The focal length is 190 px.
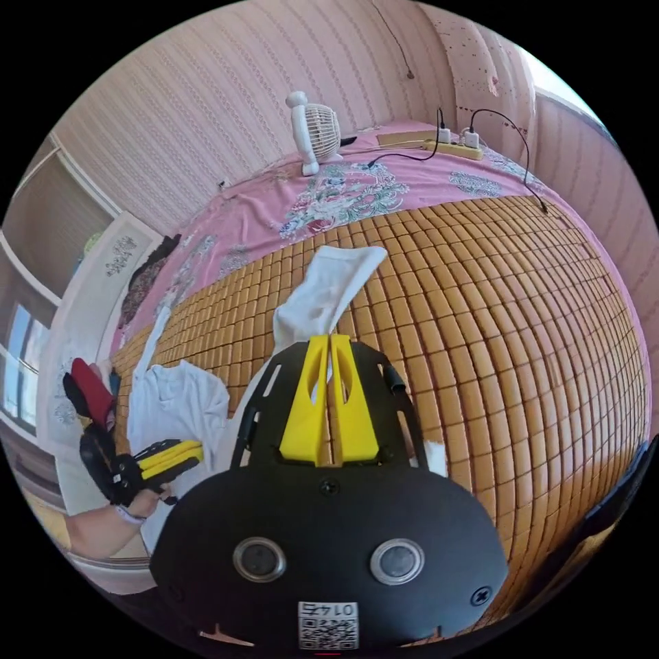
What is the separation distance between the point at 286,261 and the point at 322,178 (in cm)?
34.8

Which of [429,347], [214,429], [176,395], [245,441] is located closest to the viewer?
[245,441]

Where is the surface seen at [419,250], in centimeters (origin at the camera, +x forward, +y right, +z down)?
(23.6, 12.3, -11.9)

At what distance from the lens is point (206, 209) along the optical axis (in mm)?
857

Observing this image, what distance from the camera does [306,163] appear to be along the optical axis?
1.513 ft

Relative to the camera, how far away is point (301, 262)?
0.305 m

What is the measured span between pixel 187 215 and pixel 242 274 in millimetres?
1360

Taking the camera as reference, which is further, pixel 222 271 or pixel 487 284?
pixel 222 271

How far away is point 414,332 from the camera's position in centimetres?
19.5

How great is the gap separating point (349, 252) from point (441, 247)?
0.431 ft

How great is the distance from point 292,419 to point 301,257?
0.296 metres

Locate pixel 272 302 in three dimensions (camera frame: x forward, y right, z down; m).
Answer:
(0.291, -0.092, -0.054)

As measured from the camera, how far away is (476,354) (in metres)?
0.162

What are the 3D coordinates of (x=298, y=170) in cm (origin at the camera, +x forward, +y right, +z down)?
(54.3, -11.6, -60.4)

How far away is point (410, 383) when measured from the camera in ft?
0.583

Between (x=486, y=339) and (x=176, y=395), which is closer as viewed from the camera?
(x=486, y=339)

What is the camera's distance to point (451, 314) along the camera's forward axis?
188mm

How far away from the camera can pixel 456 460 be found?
13.2 centimetres

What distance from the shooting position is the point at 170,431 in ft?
0.882

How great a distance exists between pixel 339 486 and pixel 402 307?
20.0 cm

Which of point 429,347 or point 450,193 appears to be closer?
point 429,347

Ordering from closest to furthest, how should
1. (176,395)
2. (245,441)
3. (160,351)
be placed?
(245,441), (176,395), (160,351)

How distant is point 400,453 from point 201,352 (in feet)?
1.207
